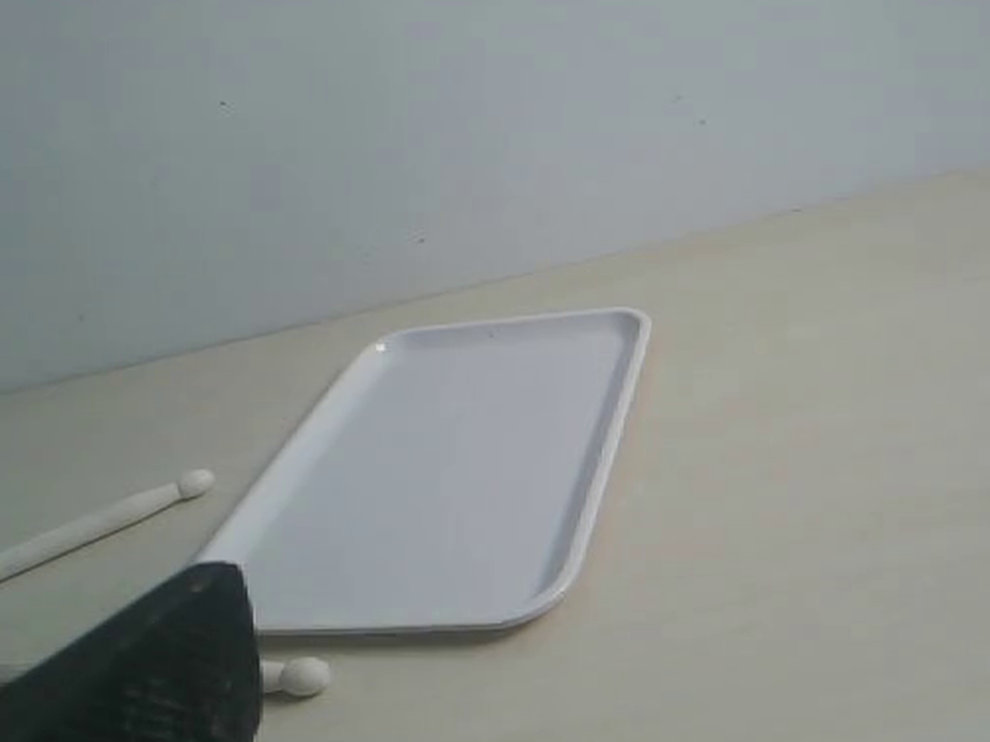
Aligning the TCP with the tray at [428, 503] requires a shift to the left.
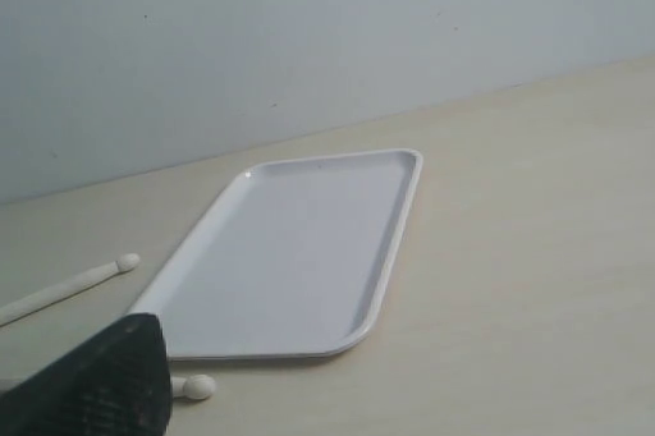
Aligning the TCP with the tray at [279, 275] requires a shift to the left.
